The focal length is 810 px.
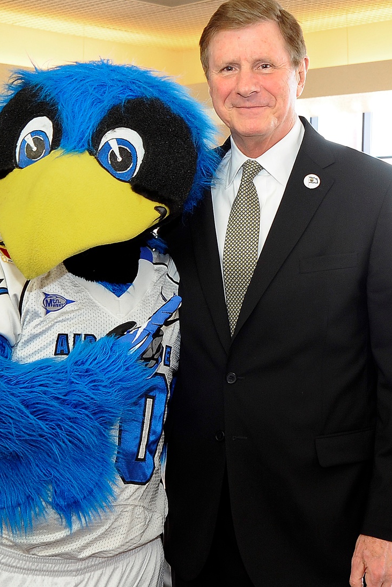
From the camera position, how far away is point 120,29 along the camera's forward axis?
25.3ft

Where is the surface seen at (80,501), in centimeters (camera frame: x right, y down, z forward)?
(-19, 34, 132)

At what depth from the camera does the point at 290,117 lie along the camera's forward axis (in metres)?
1.74

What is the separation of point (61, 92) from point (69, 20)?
639 cm

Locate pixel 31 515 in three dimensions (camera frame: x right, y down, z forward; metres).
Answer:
(-0.27, 0.37, 1.33)

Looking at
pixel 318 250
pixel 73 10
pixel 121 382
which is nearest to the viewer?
pixel 121 382

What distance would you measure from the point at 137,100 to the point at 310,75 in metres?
6.46

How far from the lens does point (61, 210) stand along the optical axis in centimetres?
131

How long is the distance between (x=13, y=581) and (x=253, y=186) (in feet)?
2.94

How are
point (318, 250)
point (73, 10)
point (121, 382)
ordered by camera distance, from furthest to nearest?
point (73, 10)
point (318, 250)
point (121, 382)

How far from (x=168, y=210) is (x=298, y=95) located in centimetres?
57

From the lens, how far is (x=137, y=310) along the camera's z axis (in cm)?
148

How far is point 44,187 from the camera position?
1.32m

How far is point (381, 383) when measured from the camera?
5.04 feet

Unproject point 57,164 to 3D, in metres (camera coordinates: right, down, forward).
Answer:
(-0.23, -0.21, 1.35)

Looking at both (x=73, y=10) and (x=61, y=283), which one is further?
(x=73, y=10)

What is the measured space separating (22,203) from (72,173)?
96 millimetres

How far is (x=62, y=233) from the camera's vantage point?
51.2 inches

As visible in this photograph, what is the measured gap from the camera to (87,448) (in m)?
1.30

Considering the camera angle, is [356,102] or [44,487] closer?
[44,487]

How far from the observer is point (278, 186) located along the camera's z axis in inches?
66.9

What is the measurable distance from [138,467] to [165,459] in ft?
0.78

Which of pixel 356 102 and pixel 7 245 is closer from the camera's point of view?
pixel 7 245
